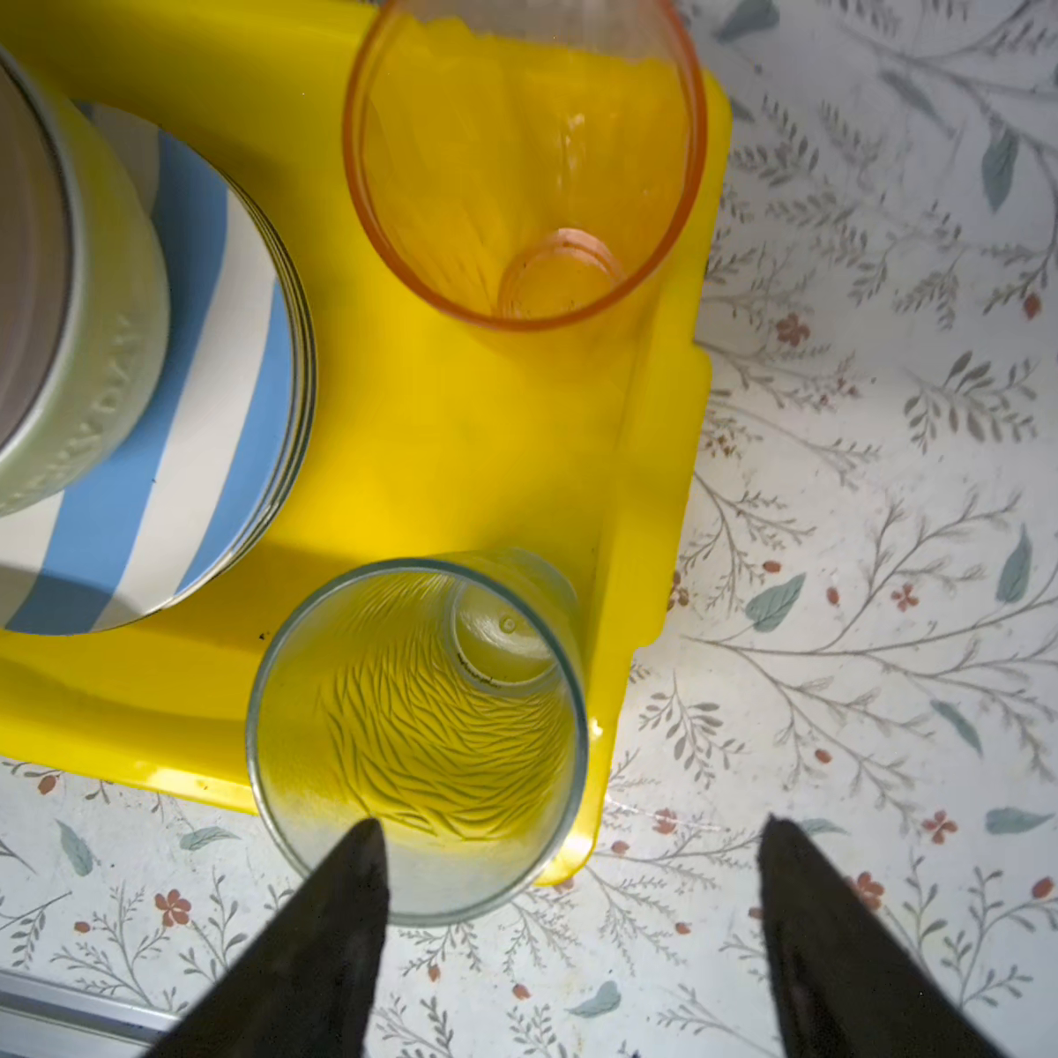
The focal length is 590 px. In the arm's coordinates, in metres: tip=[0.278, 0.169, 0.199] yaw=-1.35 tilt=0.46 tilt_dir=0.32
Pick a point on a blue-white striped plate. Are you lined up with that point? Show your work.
Blue-white striped plate: pixel (113, 548)
Going straight down, the gripper lands at: (584, 720)
Gap right in the image: about -0.197 m
Gap up in the image: about 0.037 m
Image right, in the arm's axes = (cos(yaw), sin(yaw)) = (cos(-1.35), sin(-1.35)) = (0.219, -0.976)
Image up, in the arm's axes = (-sin(yaw), cos(yaw)) = (0.976, 0.219)
Move = gap right * image right + gap up * image up = -0.197 * (0.219, -0.976) + 0.037 * (0.976, 0.219) = (-0.007, 0.200) m
Target = tip + move = (0.278, 0.169) + (-0.007, 0.200) = (0.271, 0.369) m
Distance to move = sqrt((-0.007)^2 + 0.200^2) = 0.200 m
Lined up (within 0.02 m)? 0.200 >= 0.02, so no
